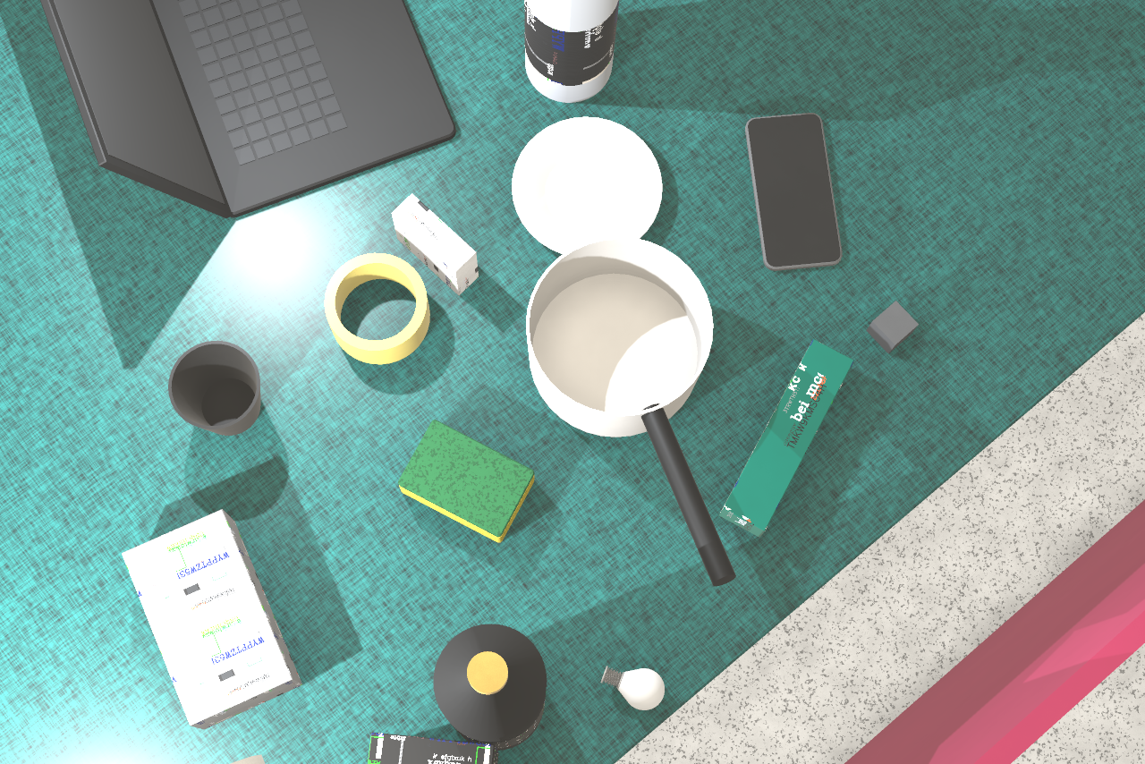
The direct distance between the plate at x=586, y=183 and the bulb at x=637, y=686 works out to 49 cm.
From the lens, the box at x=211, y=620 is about 147 cm away.
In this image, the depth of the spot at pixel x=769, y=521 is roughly 153 cm.
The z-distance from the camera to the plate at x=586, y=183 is 164 cm.
